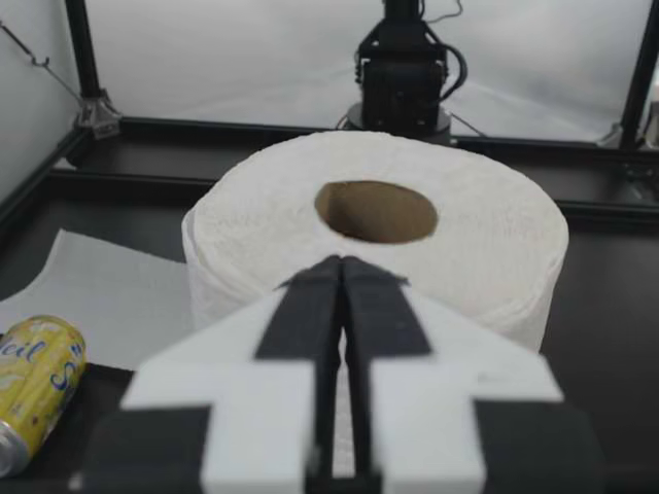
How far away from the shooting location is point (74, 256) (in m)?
0.705

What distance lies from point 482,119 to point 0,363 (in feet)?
2.302

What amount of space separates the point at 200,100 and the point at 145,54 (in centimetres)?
10.3

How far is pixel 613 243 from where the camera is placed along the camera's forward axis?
2.502ft

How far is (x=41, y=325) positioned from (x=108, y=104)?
0.548 metres

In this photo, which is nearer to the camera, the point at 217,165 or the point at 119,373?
the point at 119,373

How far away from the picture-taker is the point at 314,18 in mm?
940

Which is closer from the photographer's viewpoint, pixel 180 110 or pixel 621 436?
pixel 621 436

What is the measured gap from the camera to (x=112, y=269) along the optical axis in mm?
689

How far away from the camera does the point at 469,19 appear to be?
906mm

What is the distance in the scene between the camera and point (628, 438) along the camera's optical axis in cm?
52.2

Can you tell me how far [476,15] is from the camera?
0.903m

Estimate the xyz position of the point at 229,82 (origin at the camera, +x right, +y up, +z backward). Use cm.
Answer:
(-18.2, 24.2, -99.1)

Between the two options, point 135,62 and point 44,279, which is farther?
point 135,62

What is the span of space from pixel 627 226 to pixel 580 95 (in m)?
0.233

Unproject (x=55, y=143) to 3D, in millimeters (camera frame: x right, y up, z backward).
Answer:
(-422, 142, -939)

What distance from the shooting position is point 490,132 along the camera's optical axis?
37.80 inches

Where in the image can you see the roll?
(463, 236)
